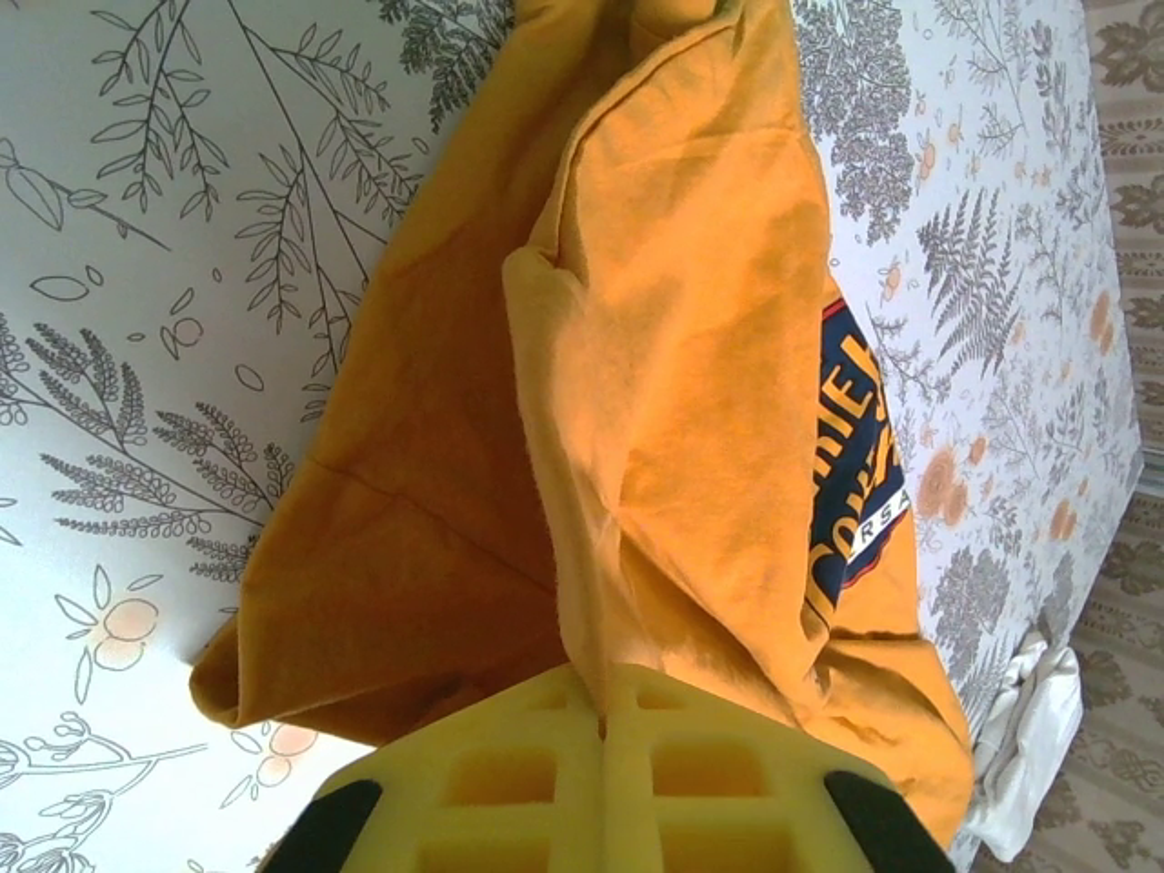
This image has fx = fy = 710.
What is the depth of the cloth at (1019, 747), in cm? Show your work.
Real span ≈ 18.5 cm
Edge pixels: (980, 838), (1064, 648)
Span in the image = √((1064 − 980)² + (838 − 648)²) = 208 px
Distance from the camera = focal length × real span ÷ span in the image = 710 × 18.5 ÷ 208 = 63.1 cm
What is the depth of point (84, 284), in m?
0.141
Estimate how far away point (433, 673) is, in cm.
19.8
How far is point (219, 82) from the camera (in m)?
0.147
